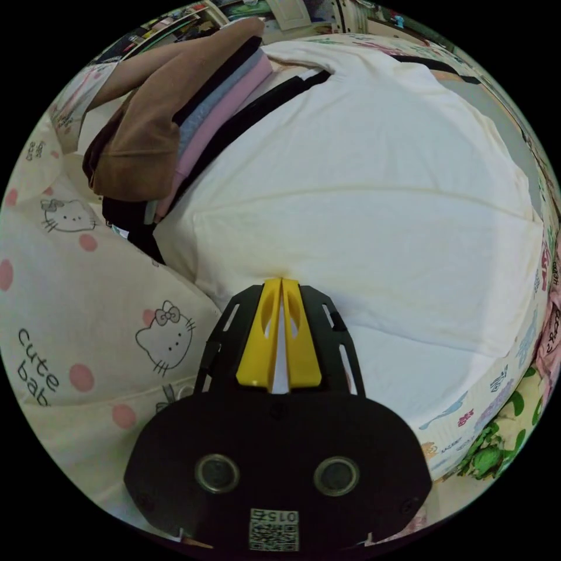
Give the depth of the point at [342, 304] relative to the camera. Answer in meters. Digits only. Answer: 0.164
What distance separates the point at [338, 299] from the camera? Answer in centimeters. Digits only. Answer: 16.6
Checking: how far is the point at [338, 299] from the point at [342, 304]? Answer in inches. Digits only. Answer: 0.3
